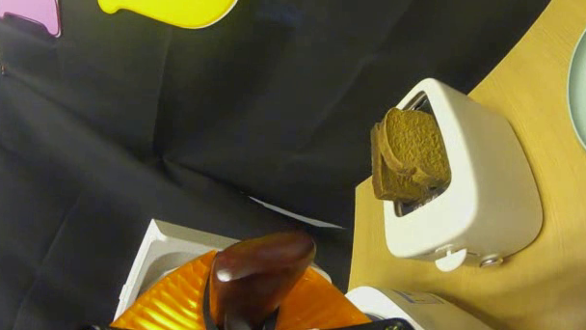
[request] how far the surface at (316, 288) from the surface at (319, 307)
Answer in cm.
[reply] 1.2 centimetres
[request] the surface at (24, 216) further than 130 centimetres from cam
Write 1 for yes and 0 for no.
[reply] 0
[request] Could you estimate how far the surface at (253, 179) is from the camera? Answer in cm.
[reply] 76.5 centimetres
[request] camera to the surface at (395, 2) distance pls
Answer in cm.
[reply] 38.4 centimetres
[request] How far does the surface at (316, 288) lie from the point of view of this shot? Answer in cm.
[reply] 11.3 centimetres
